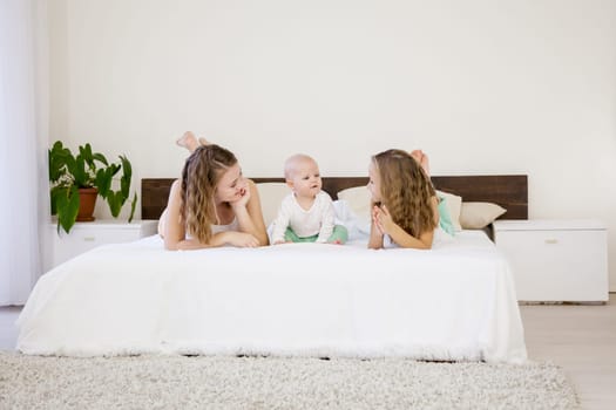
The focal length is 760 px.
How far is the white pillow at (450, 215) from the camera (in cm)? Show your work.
Edge pixels: (448, 193), (451, 234)
Real size ≈ 23.0 cm
Apparent size = √((451 − 448)² + (234 − 193)²) = 41 px
Depth = focal length × real size / apparent size = 760 × 23.0 / 41 = 426.3 cm
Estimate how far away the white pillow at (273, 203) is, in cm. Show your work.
Edge pixels: (268, 182), (268, 226)
Real size ≈ 25.4 cm
Apparent size = 226 − 182 = 44 px
Depth = focal length × real size / apparent size = 760 × 25.4 / 44 = 438.7 cm
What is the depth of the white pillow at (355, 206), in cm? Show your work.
Edge pixels: (366, 185), (366, 223)
Real size ≈ 21.6 cm
Apparent size = 223 − 185 = 38 px
Depth = focal length × real size / apparent size = 760 × 21.6 / 38 = 432.0 cm
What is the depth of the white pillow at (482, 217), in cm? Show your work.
Edge pixels: (460, 211), (506, 211)
Real size ≈ 26.2 cm
Apparent size = 506 − 460 = 46 px
Depth = focal length × real size / apparent size = 760 × 26.2 / 46 = 432.9 cm
